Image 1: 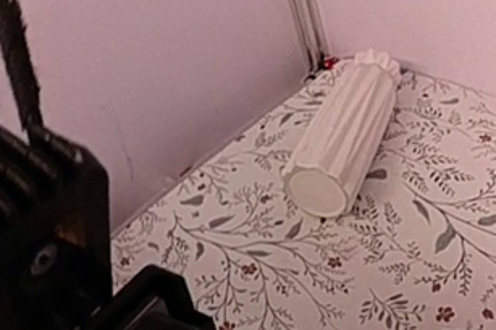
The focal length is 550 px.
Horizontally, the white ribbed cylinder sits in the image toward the right.
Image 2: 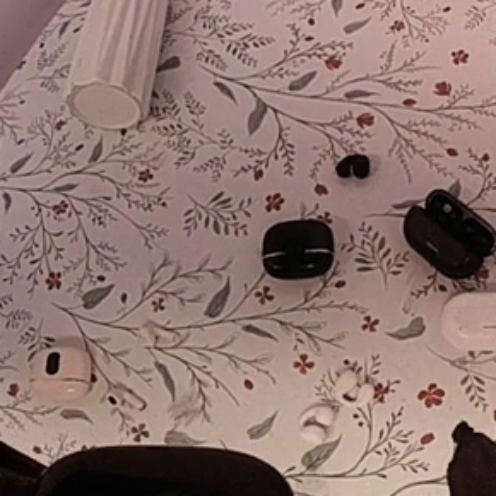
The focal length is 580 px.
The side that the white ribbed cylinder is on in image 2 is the left.
